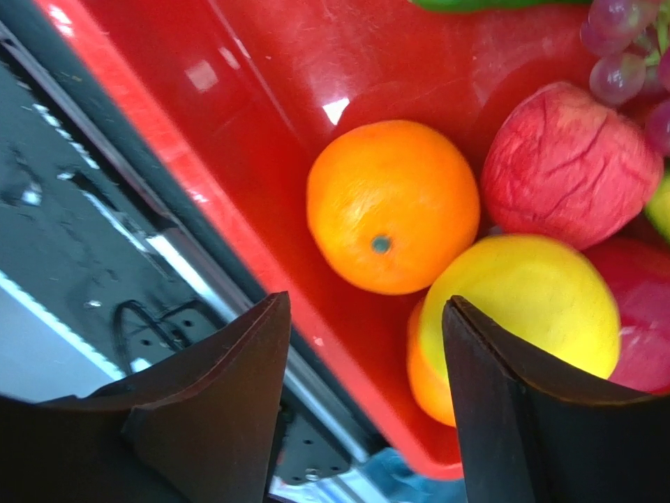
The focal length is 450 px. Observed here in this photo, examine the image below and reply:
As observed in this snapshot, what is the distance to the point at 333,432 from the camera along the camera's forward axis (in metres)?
0.366

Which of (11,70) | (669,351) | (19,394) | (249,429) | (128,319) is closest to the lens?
(249,429)

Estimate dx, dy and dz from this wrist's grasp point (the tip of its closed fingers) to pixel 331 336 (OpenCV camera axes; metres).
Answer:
(-0.011, 0.021, 0.051)

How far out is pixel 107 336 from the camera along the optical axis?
0.328 metres

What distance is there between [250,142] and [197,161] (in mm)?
40

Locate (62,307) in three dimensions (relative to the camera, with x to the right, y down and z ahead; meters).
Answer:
(-0.185, 0.038, 0.319)

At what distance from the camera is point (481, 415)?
0.094 metres

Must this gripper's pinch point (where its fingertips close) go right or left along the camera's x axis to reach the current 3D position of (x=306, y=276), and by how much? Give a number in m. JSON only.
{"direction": "left", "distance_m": 0.021}

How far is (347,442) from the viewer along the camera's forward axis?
14.80 inches

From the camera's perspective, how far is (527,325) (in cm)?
13.8

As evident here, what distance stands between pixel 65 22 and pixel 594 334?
0.190 metres

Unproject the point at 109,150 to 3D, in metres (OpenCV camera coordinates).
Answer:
(-0.126, -0.057, 0.260)

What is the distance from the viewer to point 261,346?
0.366ft

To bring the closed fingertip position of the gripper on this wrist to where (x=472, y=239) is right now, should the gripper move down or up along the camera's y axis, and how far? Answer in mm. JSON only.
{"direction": "up", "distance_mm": 22}

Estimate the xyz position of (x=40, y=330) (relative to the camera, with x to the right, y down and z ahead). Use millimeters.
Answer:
(-214, 58, 340)

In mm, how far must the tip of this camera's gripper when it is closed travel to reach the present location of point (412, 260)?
36

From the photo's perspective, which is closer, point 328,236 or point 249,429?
point 249,429

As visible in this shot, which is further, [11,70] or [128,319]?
[128,319]

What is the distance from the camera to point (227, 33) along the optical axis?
8.01 inches

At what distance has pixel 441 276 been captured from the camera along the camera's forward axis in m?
0.167

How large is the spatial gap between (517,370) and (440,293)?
0.265 feet

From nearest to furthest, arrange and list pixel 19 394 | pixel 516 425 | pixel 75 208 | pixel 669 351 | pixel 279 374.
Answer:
pixel 516 425
pixel 279 374
pixel 669 351
pixel 75 208
pixel 19 394

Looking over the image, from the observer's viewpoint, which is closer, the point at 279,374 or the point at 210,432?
the point at 210,432

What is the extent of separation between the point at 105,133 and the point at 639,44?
0.832 ft

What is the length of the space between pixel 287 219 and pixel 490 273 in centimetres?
9.1

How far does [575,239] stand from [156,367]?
151 mm

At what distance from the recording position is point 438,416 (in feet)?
0.677
